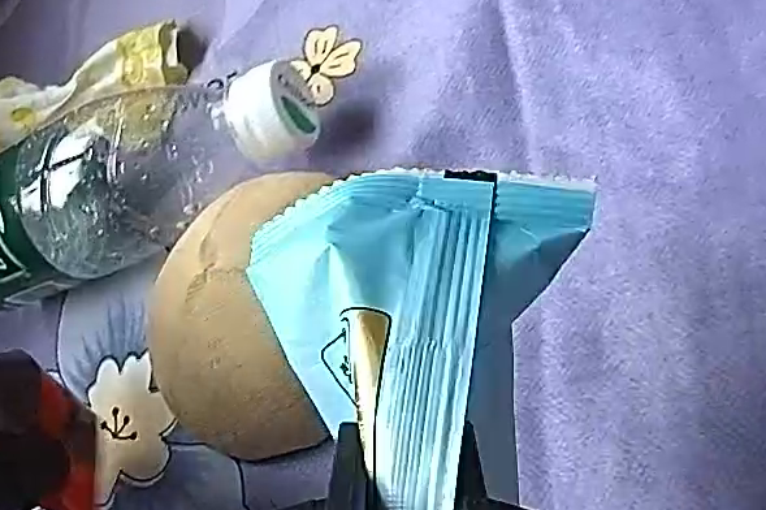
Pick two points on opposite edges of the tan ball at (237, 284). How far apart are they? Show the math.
Real size ≈ 8.7 cm
Edge pixels: (235, 457), (239, 185)
Size in pixels = √((239 - 235)² + (457 - 185)²) = 272 px
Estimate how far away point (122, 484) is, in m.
0.28
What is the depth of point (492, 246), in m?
0.11
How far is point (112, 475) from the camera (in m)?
0.28
